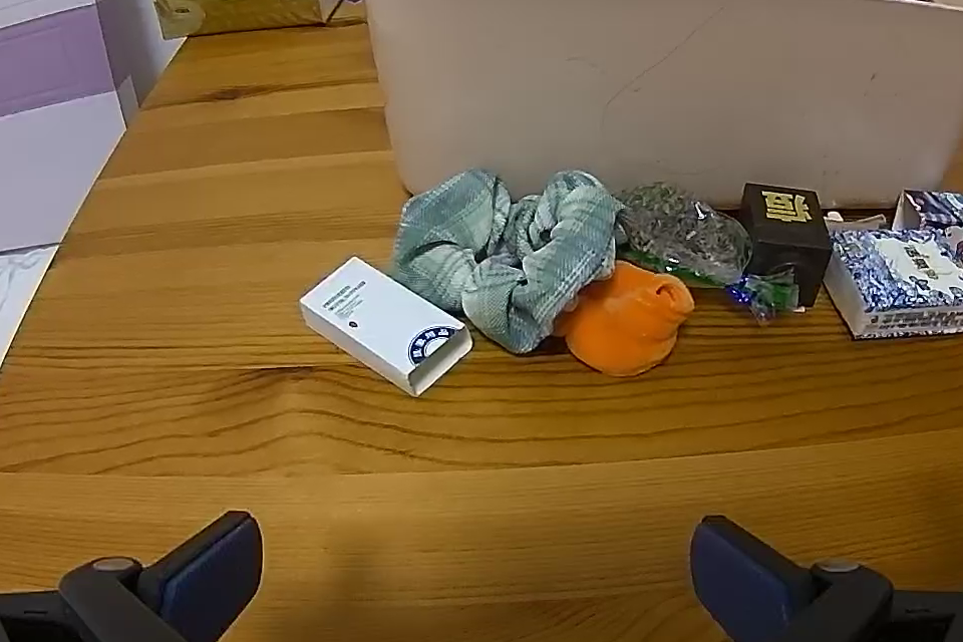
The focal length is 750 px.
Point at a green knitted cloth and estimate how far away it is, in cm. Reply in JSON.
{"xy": [503, 262], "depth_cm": 27.7}
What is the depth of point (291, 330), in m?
0.288
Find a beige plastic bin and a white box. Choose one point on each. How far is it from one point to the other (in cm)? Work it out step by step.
Beige plastic bin: pixel (703, 35), depth ≈ 24.7 cm
White box: pixel (357, 307), depth ≈ 27.3 cm
Difference in the image plane ≈ 15.9 cm
Depth difference = 27.3 - 24.7 = 2.6 cm
Distance = √(difference in the image plane² + depth difference²) = √(15.9² + 2.6²) = 16.1 cm
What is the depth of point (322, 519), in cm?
23.0
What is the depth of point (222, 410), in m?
0.262
